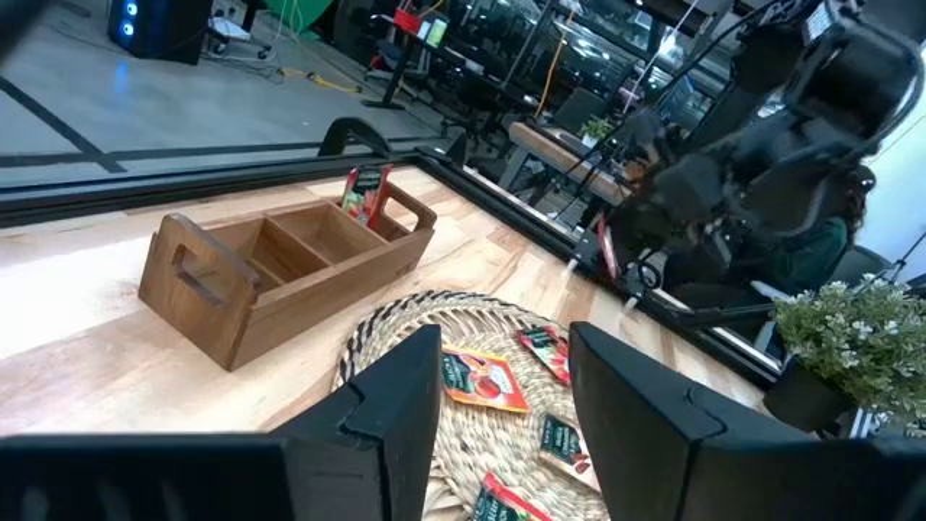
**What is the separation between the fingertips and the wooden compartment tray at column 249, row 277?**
Around 19.4 centimetres, I'd say.

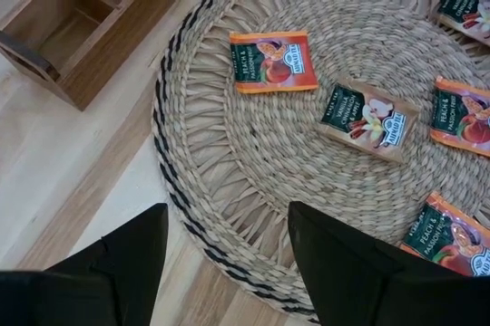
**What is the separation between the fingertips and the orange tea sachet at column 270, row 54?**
Around 20.9 centimetres, I'd say.

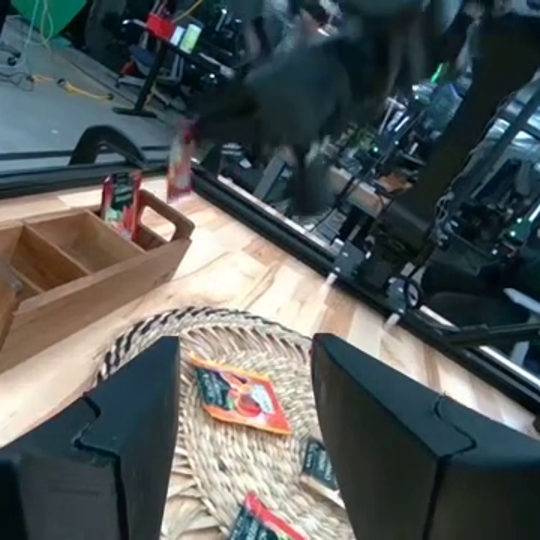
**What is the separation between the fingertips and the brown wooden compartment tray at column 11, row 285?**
Around 18.7 centimetres, I'd say.

